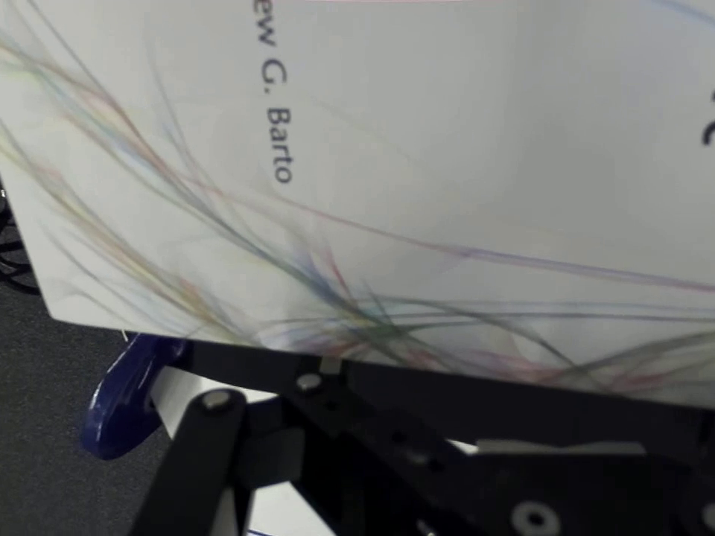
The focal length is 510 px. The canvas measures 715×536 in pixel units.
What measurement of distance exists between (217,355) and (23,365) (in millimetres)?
1539

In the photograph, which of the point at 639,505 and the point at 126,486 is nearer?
the point at 639,505

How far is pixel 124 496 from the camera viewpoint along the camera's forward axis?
1.61 meters

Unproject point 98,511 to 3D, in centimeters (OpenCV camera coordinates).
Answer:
(-81.4, 76.9, 167.7)

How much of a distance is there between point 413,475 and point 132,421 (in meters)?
0.22

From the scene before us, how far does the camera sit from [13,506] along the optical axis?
182.4 cm

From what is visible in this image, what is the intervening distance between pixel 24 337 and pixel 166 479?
161.3 centimetres

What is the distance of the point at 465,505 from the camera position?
73 millimetres

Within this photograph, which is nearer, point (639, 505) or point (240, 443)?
point (639, 505)

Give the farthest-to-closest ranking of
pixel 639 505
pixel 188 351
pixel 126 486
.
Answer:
pixel 126 486, pixel 188 351, pixel 639 505

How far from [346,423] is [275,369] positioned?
139 mm

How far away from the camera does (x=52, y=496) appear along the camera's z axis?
1.72m

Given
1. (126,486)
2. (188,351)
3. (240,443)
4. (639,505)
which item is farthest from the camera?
(126,486)

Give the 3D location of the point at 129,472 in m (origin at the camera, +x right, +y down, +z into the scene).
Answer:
(-0.666, 0.602, 1.554)

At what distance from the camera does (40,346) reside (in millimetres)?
1437

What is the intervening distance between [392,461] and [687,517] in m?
0.04

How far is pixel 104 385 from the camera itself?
24.3 cm

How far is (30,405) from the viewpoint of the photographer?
1.56 meters

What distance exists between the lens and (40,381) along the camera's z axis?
1500 mm

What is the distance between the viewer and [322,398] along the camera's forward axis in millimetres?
109

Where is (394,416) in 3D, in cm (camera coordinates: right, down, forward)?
(0.7, 2.8, 9.6)

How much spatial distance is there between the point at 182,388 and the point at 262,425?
17.2cm
